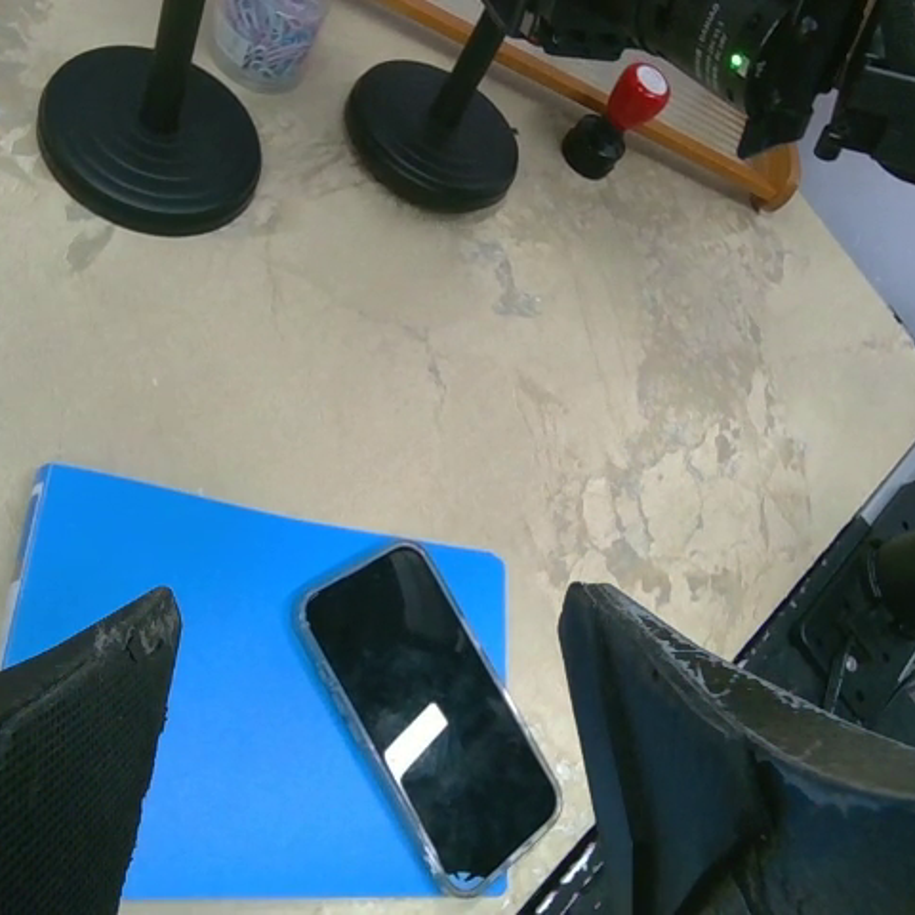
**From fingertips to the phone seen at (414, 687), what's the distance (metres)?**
0.237m

